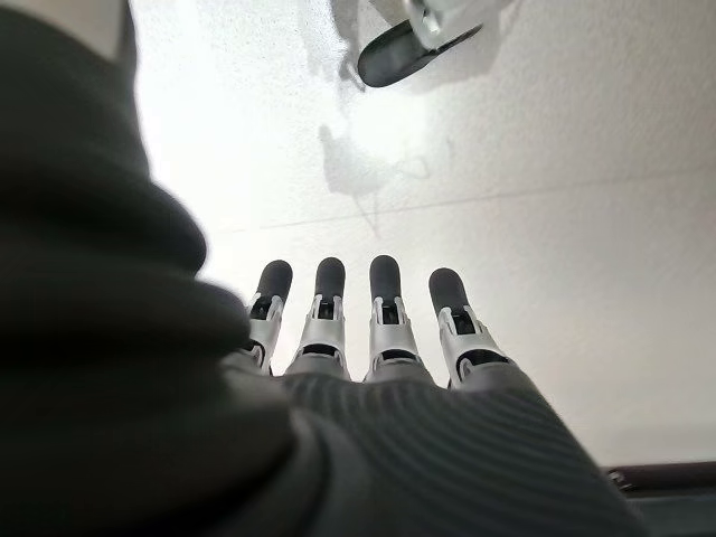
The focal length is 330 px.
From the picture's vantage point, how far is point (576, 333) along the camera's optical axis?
0.627 m

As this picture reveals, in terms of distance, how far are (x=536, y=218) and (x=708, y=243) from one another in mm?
300

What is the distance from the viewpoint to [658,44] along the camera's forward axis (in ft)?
1.434

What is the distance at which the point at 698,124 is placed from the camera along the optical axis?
475 millimetres

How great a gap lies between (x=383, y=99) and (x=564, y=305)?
486 mm

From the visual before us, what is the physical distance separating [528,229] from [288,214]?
1.345ft

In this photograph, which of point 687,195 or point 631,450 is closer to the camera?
point 687,195

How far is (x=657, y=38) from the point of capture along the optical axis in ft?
1.424

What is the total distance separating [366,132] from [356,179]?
0.243 ft

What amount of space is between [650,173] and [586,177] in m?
0.095

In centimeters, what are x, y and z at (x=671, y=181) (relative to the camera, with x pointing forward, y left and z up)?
(50.7, -53.2, 13.9)

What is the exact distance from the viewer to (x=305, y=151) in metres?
0.551

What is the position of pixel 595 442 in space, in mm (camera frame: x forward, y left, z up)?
(734, -594, -382)

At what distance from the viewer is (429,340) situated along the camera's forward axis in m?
0.667

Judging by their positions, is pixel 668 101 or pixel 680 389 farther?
pixel 680 389

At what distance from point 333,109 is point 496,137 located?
25.2 cm

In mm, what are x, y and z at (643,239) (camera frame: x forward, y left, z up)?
(545, -520, 51)

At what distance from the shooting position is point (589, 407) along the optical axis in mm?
696

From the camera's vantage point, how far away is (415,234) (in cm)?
58.6

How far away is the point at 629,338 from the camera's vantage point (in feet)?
2.043
